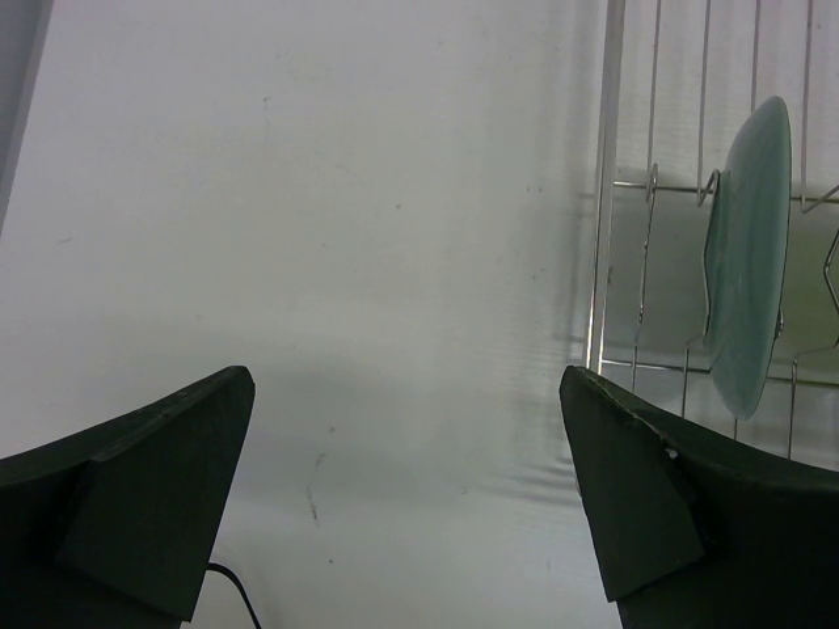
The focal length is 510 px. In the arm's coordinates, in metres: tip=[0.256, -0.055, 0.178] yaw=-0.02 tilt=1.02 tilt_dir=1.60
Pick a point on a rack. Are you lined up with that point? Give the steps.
Rack: at (598, 357)
Going straight down, the gripper lands at: (436, 385)
Error right in the picture ≈ 0.102 m
Error up in the picture ≈ 0.017 m
Picture right, in the arm's axes = (cos(yaw), sin(yaw)) = (cos(-0.02), sin(-0.02)) = (1.000, -0.020)
Picture up, in the arm's axes = (-sin(yaw), cos(yaw)) = (0.020, 1.000)
Move = error right × picture right + error up × picture up = 0.102 × (1.000, -0.020) + 0.017 × (0.020, 1.000) = (0.102, 0.015) m
Goal = tip + move = (0.256, -0.055) + (0.102, 0.015) = (0.358, -0.040) m
Length of the move = √(0.102² + 0.015²) = 0.103 m
Lined up (within 0.02 m)? 0.103 ≥ 0.02, so no
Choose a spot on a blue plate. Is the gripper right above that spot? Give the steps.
Blue plate: at (750, 212)
Going straight down, the gripper lands at: (436, 385)
Error right in the picture ≈ 0.127 m
Error up in the picture ≈ 0.063 m
Picture right, in the arm's axes = (cos(yaw), sin(yaw)) = (cos(-0.02), sin(-0.02)) = (1.000, -0.020)
Picture up, in the arm's axes = (-sin(yaw), cos(yaw)) = (0.020, 1.000)
Move = error right × picture right + error up × picture up = 0.127 × (1.000, -0.020) + 0.063 × (0.020, 1.000) = (0.128, 0.060) m
Goal = tip + move = (0.256, -0.055) + (0.128, 0.060) = (0.384, 0.005) m
Length of the move = √(0.128² + 0.060²) = 0.141 m
Lined up (within 0.02 m)? 0.141 ≥ 0.02, so no
